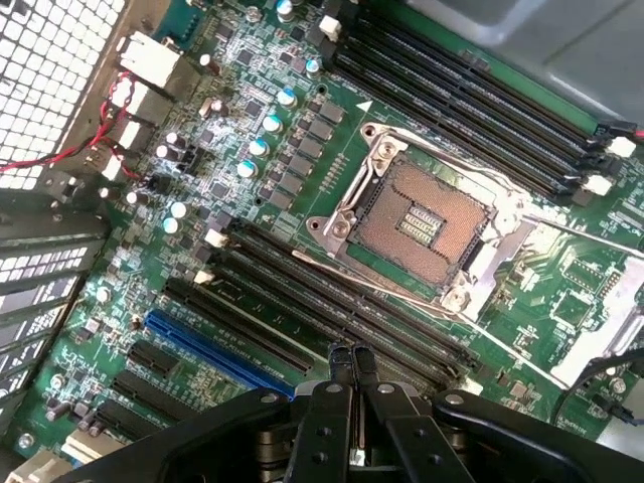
Edge to edge, how wide is the empty processor socket seen at (418, 215)?
(A) 57 mm
(B) 87 mm
(C) 131 mm
A
What's the z-distance of the empty processor socket seen at (418, 215) from the camera?
(A) 682 mm
(B) 457 mm
(C) 306 mm
(D) 205 mm
D
